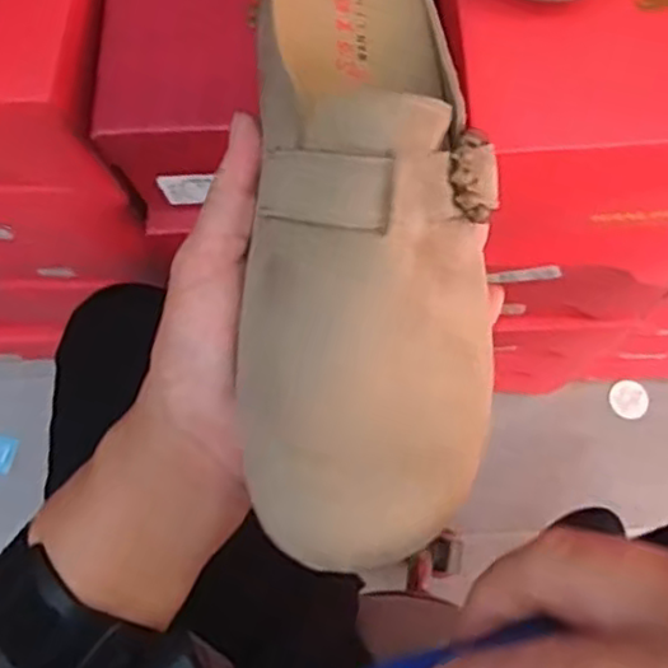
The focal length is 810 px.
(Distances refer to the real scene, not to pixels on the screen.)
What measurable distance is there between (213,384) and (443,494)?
86 millimetres

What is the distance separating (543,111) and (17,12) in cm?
28.5

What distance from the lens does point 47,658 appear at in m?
0.30

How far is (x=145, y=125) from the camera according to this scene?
1.374 feet

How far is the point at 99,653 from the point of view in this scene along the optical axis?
29.9cm

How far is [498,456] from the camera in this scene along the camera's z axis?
3.366 feet

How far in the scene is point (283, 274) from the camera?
0.833 ft

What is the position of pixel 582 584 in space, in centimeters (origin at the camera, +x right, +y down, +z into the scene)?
(6.8, 6.7, 23.2)

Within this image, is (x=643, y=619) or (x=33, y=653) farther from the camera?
(x=33, y=653)

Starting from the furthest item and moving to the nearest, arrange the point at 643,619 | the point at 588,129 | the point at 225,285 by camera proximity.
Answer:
1. the point at 588,129
2. the point at 225,285
3. the point at 643,619

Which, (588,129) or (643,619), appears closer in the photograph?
(643,619)

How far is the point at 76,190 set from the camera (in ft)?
1.71

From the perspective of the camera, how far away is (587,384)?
39.26 inches

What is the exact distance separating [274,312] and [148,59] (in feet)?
0.75

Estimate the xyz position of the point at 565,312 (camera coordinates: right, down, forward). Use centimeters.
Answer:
(19.2, -2.1, 66.8)

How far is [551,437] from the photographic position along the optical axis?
1.01 m

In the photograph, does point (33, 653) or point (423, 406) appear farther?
point (33, 653)

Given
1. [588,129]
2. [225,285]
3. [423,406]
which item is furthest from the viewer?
[588,129]

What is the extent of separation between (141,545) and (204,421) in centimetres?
4.9

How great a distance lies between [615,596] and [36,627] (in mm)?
191

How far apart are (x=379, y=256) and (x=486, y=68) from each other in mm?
161

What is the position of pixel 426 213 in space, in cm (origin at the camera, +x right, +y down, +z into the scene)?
(2.9, -3.8, 24.7)

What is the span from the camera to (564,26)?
1.169 feet
